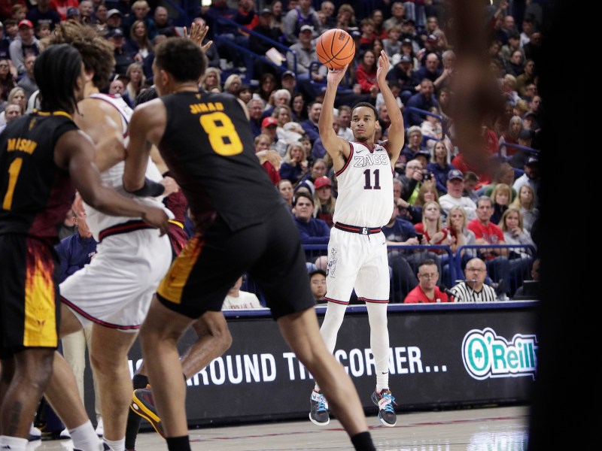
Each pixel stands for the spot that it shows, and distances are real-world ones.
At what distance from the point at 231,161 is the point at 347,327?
6094mm

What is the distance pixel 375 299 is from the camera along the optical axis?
8.90 metres

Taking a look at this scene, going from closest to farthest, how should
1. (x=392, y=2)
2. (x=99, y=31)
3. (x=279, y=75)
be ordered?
(x=99, y=31), (x=279, y=75), (x=392, y=2)

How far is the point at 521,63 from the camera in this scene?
2.30 meters

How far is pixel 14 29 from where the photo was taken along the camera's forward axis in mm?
16008

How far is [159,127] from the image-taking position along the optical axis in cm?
486

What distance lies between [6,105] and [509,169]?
1241 centimetres

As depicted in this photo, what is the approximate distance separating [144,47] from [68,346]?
9322mm

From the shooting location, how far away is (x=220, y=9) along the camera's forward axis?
19.9 metres

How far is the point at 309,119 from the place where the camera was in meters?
16.9

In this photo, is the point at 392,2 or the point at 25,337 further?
the point at 392,2

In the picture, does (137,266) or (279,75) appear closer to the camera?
(137,266)

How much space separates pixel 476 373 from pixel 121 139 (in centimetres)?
709

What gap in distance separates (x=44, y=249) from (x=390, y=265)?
294 inches

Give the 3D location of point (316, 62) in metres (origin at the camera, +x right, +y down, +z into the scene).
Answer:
(0.31, -3.29, 19.08)

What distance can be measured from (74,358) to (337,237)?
269cm

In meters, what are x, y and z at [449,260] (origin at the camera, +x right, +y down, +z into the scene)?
(1.91, 0.45, 12.09)

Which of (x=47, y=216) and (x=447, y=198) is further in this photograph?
(x=447, y=198)

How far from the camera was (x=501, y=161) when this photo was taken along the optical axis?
199cm

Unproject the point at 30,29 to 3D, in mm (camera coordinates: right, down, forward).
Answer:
(-4375, -3171, 15309)

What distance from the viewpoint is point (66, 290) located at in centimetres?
548

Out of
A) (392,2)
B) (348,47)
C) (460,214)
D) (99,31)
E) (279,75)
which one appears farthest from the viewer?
(392,2)

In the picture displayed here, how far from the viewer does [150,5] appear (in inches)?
764
